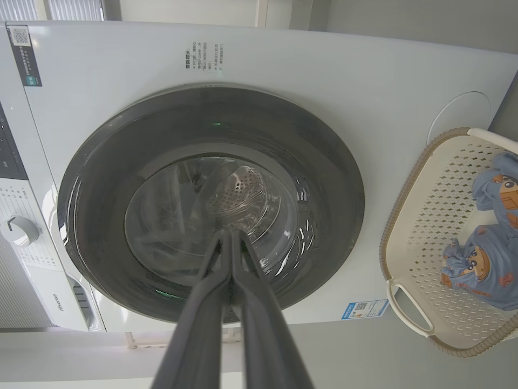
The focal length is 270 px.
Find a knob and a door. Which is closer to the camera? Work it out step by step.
Knob: pixel (21, 230), depth ≈ 43.2 cm
Door: pixel (95, 178), depth ≈ 35.1 cm
Compare the depths: 35.1 < 43.2
Answer: door
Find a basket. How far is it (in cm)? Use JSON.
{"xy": [418, 216], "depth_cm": 46.8}
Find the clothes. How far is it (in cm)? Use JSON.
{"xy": [505, 232], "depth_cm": 36.8}
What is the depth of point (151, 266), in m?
0.509
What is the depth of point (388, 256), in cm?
50.2
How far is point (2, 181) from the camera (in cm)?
40.2
